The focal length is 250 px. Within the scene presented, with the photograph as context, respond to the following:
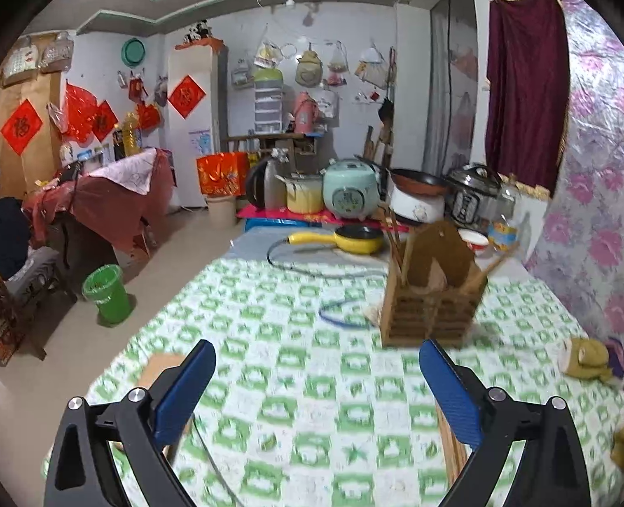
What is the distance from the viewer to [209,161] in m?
1.83

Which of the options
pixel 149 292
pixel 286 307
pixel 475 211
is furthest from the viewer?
pixel 149 292

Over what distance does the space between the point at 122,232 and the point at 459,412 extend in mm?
1747

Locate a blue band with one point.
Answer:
(342, 318)

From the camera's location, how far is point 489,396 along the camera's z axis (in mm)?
58

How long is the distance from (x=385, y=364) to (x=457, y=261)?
0.642ft

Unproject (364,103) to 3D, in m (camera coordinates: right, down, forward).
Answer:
(0.483, -1.425, 2.060)

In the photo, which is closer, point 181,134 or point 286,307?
point 286,307

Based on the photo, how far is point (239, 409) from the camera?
10.27 inches

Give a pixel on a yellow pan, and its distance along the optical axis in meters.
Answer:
(350, 239), 0.702 meters

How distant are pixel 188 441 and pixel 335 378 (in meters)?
0.21

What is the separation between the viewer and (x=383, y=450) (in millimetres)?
211

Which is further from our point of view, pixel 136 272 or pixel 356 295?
pixel 136 272

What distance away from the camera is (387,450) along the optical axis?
0.693 ft

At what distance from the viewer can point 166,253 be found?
1698mm

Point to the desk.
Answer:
(317, 423)

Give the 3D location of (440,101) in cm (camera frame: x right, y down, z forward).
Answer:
(116.6, -143.7, 181.6)

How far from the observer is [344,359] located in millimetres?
347

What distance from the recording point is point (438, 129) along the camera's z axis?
1.96 metres

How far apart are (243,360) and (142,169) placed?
5.241ft

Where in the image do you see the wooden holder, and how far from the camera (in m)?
[433, 303], 0.327 m
